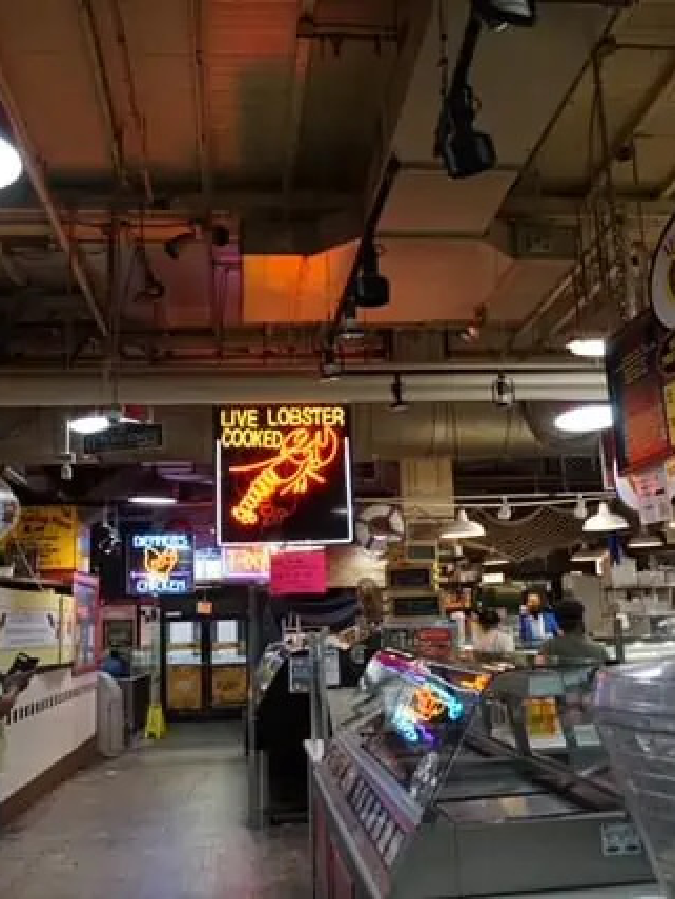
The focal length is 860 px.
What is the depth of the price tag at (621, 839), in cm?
232.2
